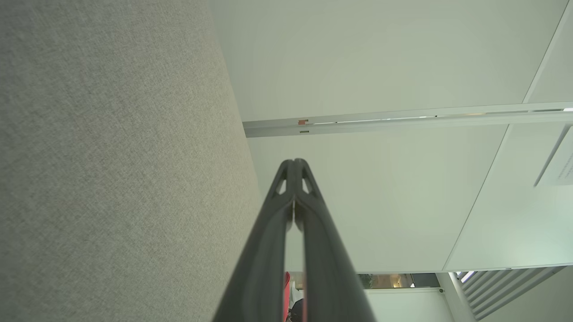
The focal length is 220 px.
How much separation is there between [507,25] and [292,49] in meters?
0.60

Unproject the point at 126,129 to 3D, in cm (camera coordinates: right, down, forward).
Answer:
(-12.9, -2.0, 17.4)

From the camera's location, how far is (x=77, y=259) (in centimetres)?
13.8

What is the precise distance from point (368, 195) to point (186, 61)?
0.85 meters

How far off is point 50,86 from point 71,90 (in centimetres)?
1.2

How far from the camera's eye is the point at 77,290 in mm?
137

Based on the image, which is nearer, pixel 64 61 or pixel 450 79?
pixel 64 61

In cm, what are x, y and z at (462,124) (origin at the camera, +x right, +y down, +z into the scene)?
(58.5, -9.8, 70.9)

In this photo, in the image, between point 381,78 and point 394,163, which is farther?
point 394,163

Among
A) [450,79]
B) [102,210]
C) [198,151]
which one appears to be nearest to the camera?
[102,210]

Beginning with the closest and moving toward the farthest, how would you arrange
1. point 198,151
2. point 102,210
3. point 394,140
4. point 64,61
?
1. point 64,61
2. point 102,210
3. point 198,151
4. point 394,140

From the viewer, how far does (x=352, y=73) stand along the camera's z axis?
0.67 metres

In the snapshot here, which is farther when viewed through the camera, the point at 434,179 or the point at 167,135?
the point at 434,179

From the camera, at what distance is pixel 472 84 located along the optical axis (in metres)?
0.65

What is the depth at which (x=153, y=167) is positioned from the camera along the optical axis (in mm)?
202

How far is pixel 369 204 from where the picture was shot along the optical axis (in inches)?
36.76

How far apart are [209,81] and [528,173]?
114.9cm

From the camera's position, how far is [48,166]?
0.401 feet

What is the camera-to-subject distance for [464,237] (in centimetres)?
98.5

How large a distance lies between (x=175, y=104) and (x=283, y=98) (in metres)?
0.54

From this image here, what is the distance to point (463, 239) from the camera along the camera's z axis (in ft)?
3.26

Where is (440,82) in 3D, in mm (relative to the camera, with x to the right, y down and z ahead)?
(467, -218, 647)

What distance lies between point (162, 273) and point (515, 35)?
0.96 m
